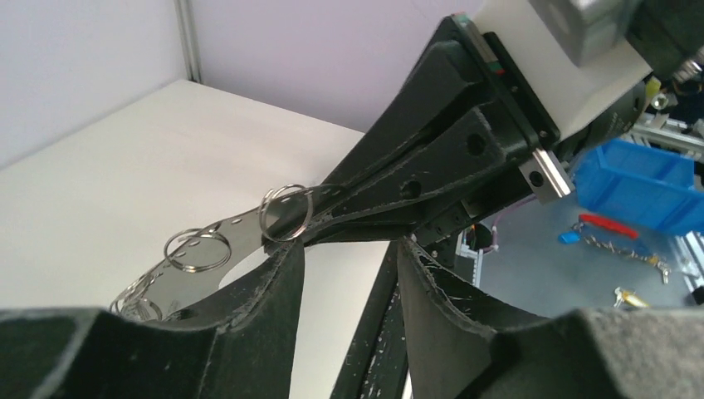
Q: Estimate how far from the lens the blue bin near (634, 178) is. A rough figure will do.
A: ~691mm
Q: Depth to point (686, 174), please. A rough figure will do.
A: ~776mm
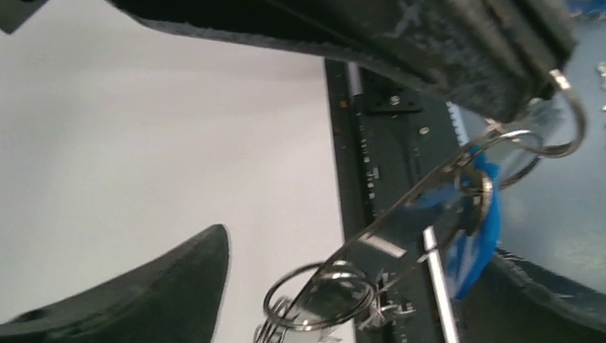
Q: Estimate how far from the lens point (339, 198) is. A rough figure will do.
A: ~457mm
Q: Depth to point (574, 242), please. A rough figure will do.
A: ~423mm
